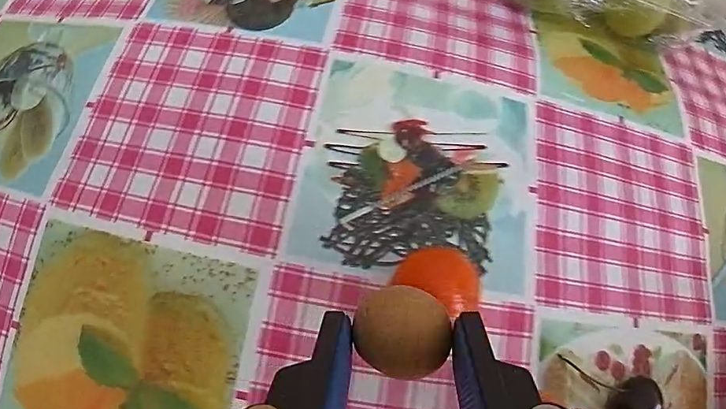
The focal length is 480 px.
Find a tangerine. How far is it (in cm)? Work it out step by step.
Position in the image: (437, 279)
Opposite edges: (406, 257), (481, 299)
Size in pixels = √((481 − 406)² + (299 − 257)²) = 86 px
Physical size ≈ 3.6 cm
Distance from the camera = focal length × physical size ÷ size in pixels = 480 × 3.6 ÷ 86 = 20.1 cm
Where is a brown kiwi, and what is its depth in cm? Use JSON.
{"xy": [401, 343], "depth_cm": 11.9}
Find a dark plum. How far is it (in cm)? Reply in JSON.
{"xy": [635, 403], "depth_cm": 19.6}
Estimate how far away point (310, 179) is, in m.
0.234
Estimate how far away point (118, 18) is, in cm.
25.3
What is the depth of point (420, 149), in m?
0.252
